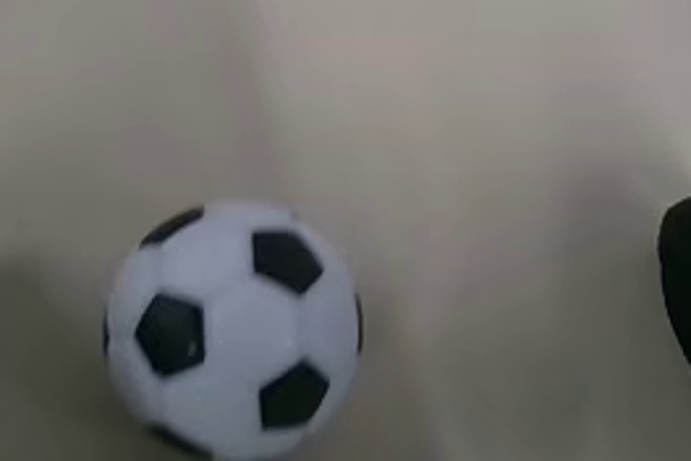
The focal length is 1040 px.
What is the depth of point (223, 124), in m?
0.114
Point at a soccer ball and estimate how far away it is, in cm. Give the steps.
Pixel: (229, 333)
Endpoints: (128, 252), (338, 410)
Size in pixels = √((338 - 128)² + (410 - 252)²) = 263 px
Actual size ≈ 2.4 cm
Distance from the camera = focal length × actual size / size in pixels = 1040 × 2.4 / 263 = 9.5 cm
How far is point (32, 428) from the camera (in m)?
0.099
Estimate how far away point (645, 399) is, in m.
0.101
